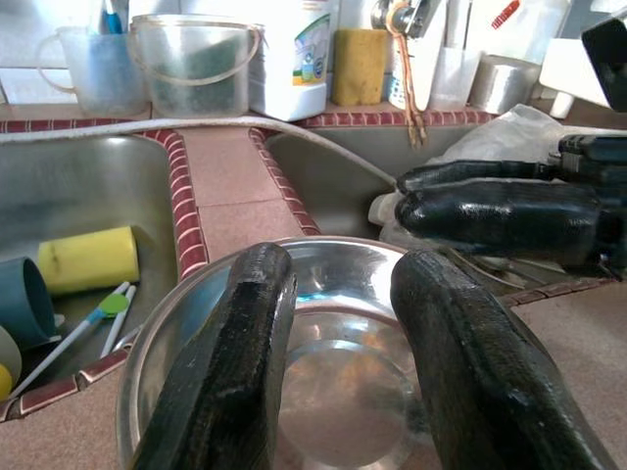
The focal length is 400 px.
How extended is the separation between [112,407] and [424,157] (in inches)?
18.86

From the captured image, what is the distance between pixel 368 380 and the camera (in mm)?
172

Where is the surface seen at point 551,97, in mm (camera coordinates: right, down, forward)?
(333, -193, 559)

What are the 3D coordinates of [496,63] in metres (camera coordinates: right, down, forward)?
(0.244, -0.231, 0.534)

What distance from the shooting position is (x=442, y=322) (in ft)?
0.240

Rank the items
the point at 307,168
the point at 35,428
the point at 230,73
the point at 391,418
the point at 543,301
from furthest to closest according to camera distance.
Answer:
1. the point at 307,168
2. the point at 230,73
3. the point at 543,301
4. the point at 391,418
5. the point at 35,428

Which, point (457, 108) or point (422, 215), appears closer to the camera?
point (422, 215)

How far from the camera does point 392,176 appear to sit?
53.0 cm

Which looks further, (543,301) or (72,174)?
(72,174)

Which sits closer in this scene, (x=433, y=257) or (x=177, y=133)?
(x=433, y=257)

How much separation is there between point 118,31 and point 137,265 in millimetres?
232

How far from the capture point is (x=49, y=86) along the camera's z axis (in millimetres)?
429

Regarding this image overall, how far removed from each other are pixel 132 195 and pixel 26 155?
99 millimetres

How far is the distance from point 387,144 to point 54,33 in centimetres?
38.7

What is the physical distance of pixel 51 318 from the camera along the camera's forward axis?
356 mm

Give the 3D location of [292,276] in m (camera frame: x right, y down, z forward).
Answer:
(-0.006, 0.011, 0.099)

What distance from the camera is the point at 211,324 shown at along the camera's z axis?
0.070m

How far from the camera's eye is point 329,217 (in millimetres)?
520

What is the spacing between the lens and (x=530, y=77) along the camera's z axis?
536mm

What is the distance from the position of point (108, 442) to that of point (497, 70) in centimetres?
58.7

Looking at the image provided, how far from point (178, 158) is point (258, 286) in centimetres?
29.1

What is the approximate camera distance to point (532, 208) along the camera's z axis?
135 millimetres

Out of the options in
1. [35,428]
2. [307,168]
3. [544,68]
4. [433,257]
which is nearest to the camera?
[433,257]
